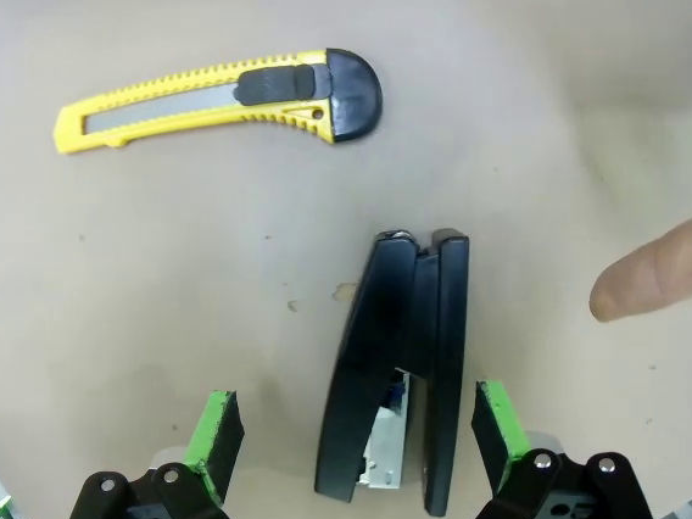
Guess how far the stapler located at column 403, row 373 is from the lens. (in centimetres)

Close to 16.5 centimetres.

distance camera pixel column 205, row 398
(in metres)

0.193 metres.

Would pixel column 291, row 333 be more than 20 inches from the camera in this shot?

no

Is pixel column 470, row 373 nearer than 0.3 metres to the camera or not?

yes

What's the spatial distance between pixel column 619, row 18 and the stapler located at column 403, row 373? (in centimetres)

It comes to 19.3 centimetres.

